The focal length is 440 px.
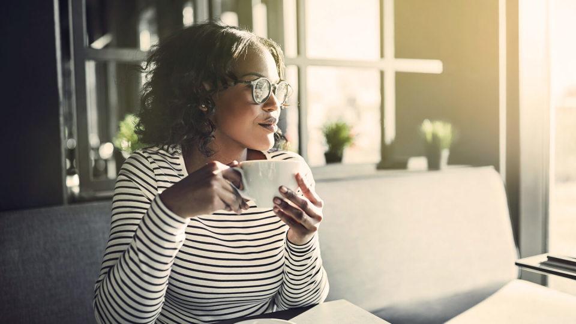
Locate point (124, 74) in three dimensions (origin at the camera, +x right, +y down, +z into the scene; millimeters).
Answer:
(-492, -263, 1321)

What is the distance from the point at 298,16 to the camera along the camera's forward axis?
2.10m

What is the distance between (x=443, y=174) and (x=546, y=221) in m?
0.89

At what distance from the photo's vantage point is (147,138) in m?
1.17

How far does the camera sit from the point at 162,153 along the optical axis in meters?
1.08

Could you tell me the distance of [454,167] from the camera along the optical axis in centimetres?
237

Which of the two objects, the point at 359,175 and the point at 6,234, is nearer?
the point at 6,234

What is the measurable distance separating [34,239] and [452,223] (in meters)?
1.63

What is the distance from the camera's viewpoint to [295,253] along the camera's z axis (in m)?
0.97

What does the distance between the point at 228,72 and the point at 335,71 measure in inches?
95.1

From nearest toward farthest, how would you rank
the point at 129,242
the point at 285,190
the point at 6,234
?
the point at 285,190 < the point at 129,242 < the point at 6,234

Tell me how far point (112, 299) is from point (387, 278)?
49.2 inches

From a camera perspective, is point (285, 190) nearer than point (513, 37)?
Yes

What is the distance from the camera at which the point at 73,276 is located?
1301mm

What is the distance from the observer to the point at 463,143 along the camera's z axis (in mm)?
2553

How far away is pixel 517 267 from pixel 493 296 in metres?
0.46

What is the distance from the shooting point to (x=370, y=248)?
5.80 ft

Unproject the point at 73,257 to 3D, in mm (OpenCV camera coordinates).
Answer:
(-639, 283, 1308)

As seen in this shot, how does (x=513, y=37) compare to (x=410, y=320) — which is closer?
(x=410, y=320)

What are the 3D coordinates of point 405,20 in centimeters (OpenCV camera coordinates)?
(70, -84, 261)

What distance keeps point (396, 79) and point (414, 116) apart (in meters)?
0.26

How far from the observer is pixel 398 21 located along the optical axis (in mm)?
2637

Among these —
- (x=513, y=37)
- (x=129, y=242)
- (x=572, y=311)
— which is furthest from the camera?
(x=513, y=37)
